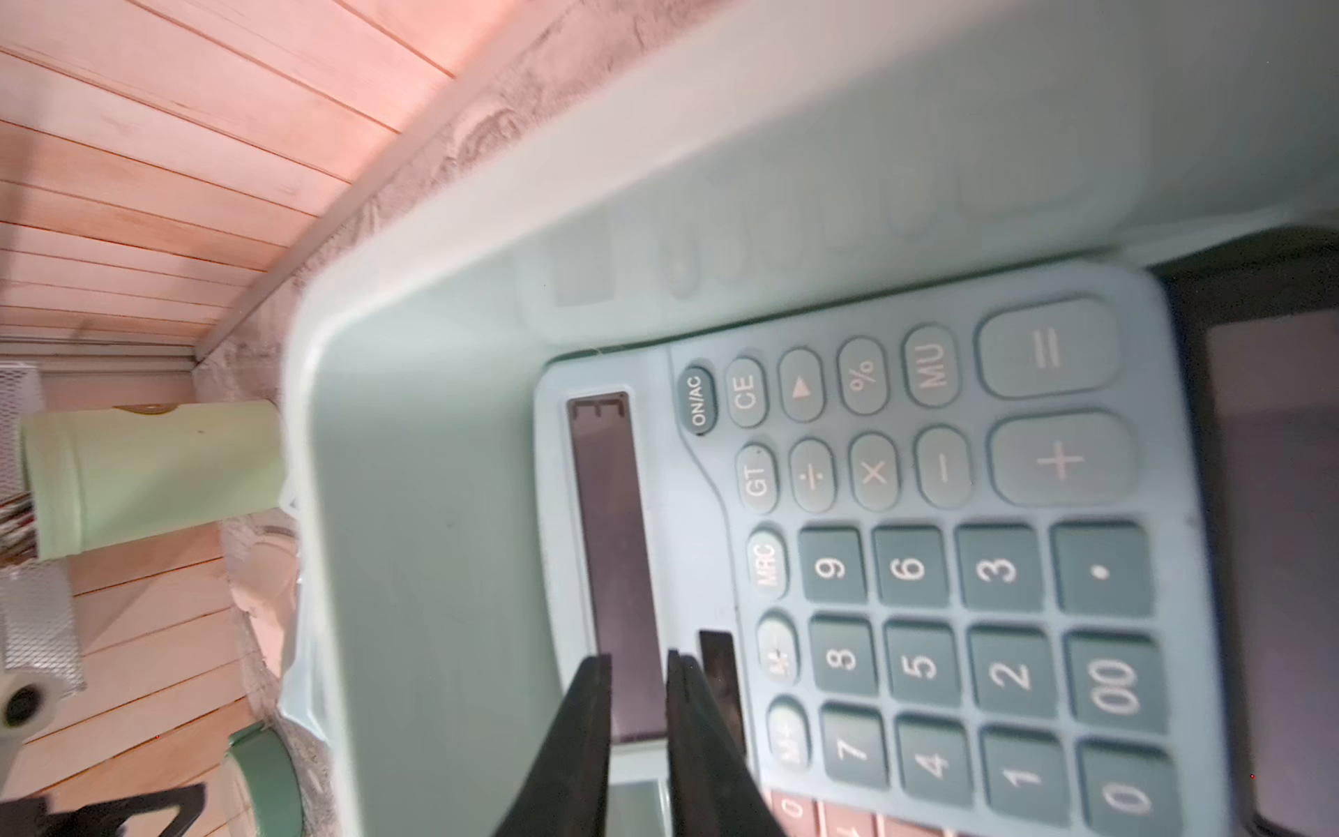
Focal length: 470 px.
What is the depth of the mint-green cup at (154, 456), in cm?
36.8
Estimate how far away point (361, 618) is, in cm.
10.5
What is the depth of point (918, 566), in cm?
10.8
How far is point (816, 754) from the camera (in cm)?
12.4
